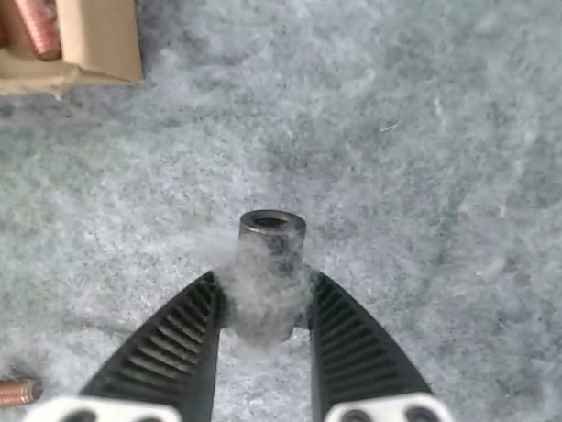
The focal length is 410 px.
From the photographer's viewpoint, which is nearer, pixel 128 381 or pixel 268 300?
pixel 128 381

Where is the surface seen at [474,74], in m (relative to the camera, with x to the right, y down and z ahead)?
(0.062, -0.043, 0.130)

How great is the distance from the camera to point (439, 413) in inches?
2.95

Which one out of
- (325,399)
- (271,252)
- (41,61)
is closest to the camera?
(325,399)

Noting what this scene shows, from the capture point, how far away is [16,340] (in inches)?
6.25

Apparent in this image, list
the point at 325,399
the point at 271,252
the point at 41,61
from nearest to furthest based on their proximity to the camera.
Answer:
the point at 325,399, the point at 271,252, the point at 41,61

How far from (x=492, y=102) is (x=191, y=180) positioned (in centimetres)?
10.3

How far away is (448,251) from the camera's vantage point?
0.462 ft

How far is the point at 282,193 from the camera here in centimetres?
14.2

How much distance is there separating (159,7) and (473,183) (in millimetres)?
117

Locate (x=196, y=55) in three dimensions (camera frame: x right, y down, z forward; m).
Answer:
(-0.027, -0.051, 0.136)

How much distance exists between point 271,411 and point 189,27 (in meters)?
0.139

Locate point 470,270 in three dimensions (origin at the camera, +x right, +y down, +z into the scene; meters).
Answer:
(0.066, 0.020, 0.141)

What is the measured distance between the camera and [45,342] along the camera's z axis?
158mm

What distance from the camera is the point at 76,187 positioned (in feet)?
0.479

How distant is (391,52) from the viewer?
0.131 metres

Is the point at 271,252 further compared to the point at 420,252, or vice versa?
the point at 420,252

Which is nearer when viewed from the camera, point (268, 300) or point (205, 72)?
point (268, 300)

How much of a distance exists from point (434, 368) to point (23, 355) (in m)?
0.153

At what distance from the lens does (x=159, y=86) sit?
0.454ft

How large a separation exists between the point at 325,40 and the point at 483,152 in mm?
63

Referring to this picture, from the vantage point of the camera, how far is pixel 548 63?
128mm

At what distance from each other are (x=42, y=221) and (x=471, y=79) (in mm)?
153
